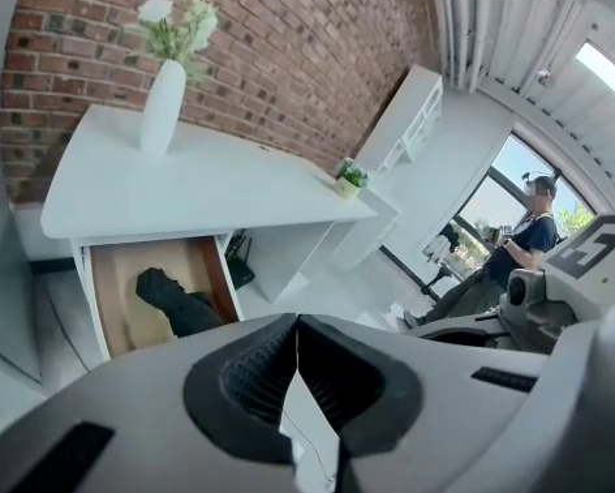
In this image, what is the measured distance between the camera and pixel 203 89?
545 millimetres

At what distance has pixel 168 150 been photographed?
384mm

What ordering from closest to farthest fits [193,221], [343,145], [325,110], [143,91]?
1. [193,221]
2. [143,91]
3. [325,110]
4. [343,145]

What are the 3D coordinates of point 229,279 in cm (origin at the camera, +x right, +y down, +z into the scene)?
(-18.6, 8.4, 45.9)

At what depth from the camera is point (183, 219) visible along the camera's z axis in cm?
27.5

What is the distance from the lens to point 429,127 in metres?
1.739

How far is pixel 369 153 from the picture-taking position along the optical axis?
62.20 inches

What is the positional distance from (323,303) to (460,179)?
7.875ft

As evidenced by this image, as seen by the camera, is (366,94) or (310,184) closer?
(310,184)

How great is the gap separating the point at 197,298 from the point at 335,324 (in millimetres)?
334

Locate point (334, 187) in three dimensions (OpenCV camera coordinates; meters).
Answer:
(0.146, -0.316, 1.019)

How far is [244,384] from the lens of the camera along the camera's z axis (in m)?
0.070

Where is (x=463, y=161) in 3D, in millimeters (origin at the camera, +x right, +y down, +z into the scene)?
(2072, -1048, 2076)

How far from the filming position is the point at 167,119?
11.69 inches

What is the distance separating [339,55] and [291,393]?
176.2 centimetres

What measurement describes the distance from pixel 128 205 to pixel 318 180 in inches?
33.30

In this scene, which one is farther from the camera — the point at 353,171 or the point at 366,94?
the point at 366,94

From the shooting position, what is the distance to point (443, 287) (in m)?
2.585

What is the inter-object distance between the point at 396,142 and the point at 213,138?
1462mm

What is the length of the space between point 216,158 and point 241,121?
0.412 metres

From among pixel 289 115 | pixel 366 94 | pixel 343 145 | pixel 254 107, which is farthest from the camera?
pixel 343 145

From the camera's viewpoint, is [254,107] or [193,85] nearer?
[193,85]

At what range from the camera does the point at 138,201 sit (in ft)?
0.784
